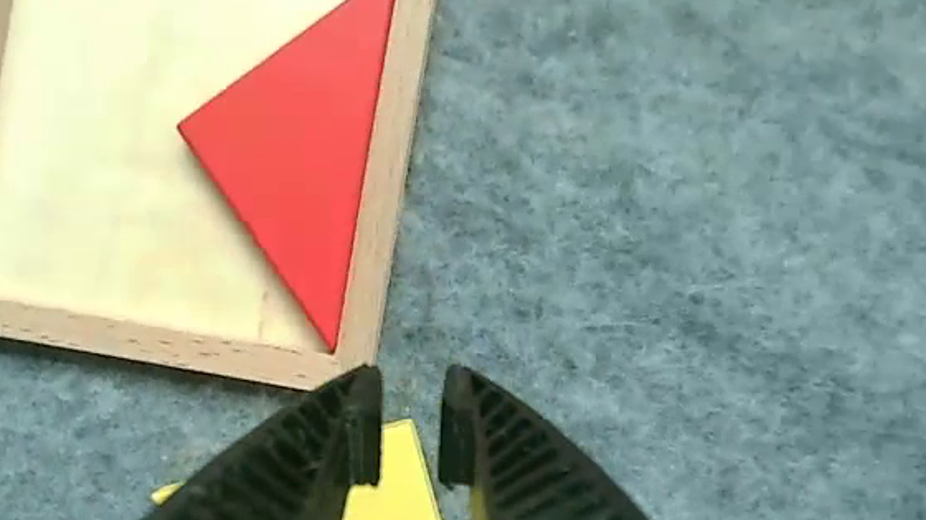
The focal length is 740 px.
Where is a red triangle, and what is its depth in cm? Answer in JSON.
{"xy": [281, 139], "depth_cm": 18.5}
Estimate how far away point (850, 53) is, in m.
0.187
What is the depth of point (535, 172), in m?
0.189
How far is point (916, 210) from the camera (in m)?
0.185
